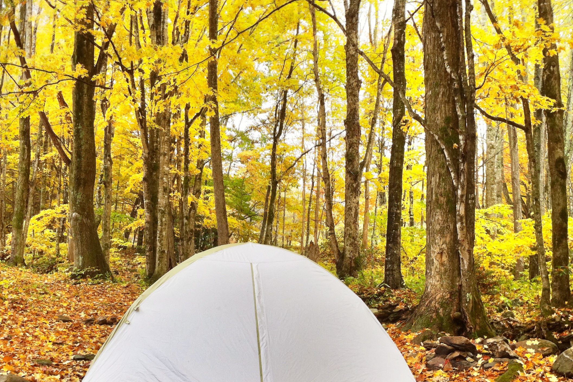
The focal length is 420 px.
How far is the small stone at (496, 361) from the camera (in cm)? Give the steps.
Opposite edges: (483, 368), (512, 359)
Physical size ≈ 40.3 cm
Apparent size = √((512 - 483)² + (368 - 359)²) = 30 px
Distance from the camera = focal length × physical size / apparent size = 420 × 40.3 / 30 = 564.2 cm
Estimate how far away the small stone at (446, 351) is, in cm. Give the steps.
Opposite edges: (437, 344), (454, 351)
Physical size ≈ 25.4 cm
Apparent size = √((454 - 437)² + (351 - 344)²) = 18 px
Distance from the camera = focal length × physical size / apparent size = 420 × 25.4 / 18 = 592.7 cm
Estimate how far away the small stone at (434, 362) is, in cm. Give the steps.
Opposite edges: (425, 364), (445, 362)
Physical size ≈ 27.0 cm
Apparent size = √((445 - 425)² + (364 - 362)²) = 20 px
Distance from the camera = focal length × physical size / apparent size = 420 × 27.0 / 20 = 567.0 cm
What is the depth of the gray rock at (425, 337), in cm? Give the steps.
Opposite edges: (410, 342), (436, 331)
Physical size ≈ 43.0 cm
Apparent size = √((436 - 410)² + (342 - 331)²) = 28 px
Distance from the camera = focal length × physical size / apparent size = 420 × 43.0 / 28 = 645.0 cm
